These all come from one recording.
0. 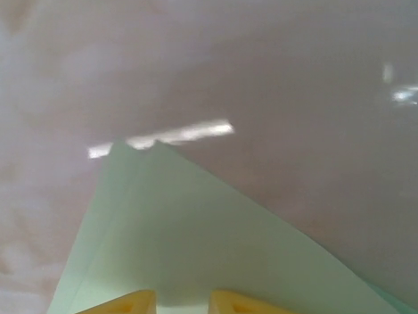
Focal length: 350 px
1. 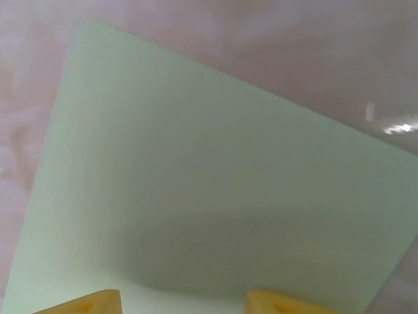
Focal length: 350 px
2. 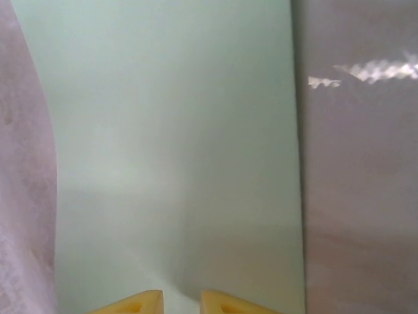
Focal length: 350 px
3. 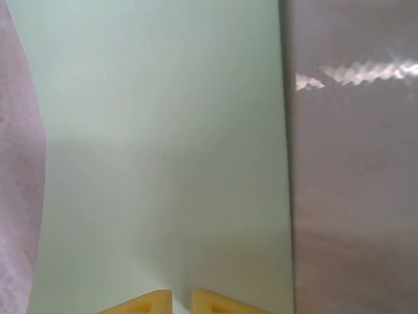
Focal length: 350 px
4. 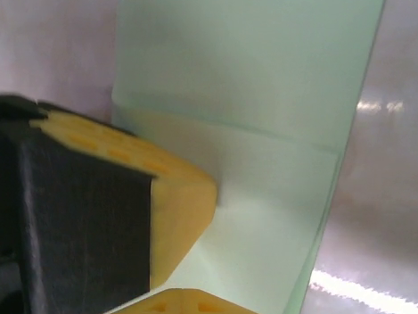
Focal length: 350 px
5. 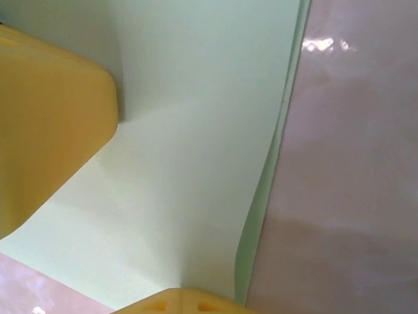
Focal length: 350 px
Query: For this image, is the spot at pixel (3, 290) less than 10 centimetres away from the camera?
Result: no
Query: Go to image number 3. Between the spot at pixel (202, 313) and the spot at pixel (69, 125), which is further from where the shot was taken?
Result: the spot at pixel (69, 125)
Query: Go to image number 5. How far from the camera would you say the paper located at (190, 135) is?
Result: ~8.0 centimetres
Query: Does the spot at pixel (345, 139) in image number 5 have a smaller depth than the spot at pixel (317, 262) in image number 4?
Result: yes
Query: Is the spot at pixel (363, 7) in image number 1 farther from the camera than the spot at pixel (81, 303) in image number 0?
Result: no
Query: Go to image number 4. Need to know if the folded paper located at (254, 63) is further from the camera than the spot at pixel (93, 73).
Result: no
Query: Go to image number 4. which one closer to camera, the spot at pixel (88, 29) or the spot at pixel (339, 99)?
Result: the spot at pixel (339, 99)
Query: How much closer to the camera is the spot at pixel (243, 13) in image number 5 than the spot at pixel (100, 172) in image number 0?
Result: 2.1 centimetres
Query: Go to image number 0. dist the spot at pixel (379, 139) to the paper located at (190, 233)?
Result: ~4.6 centimetres
